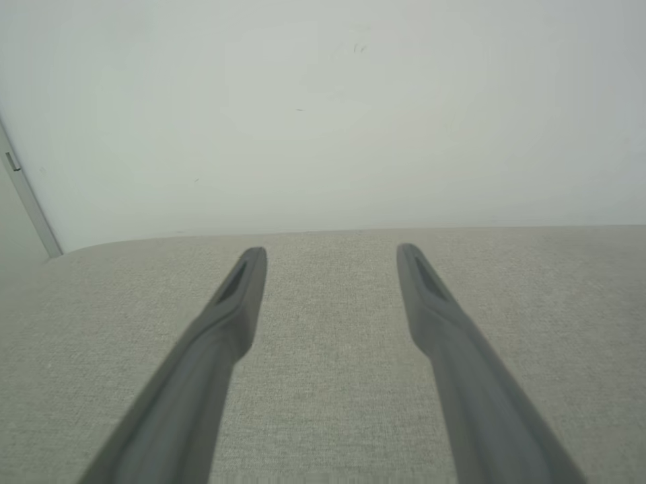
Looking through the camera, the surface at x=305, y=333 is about 29.7 centimetres away.
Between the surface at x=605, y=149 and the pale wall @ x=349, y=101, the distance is 48.9 centimetres.
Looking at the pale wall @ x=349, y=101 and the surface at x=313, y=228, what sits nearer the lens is the pale wall @ x=349, y=101.
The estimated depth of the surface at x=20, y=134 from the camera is 64.3 centimetres.
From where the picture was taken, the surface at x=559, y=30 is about 48.3 centimetres away.
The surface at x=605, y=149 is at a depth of 56.2 centimetres.
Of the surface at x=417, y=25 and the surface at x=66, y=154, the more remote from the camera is the surface at x=66, y=154.
